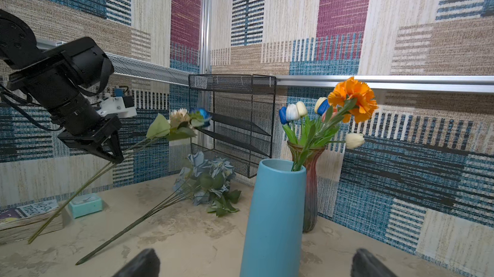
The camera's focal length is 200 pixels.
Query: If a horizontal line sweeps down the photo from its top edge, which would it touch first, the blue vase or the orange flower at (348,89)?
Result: the orange flower
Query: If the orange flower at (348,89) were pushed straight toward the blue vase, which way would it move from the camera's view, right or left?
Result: left
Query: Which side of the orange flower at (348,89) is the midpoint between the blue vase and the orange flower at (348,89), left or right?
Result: left
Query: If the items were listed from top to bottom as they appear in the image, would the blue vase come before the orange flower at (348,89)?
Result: no
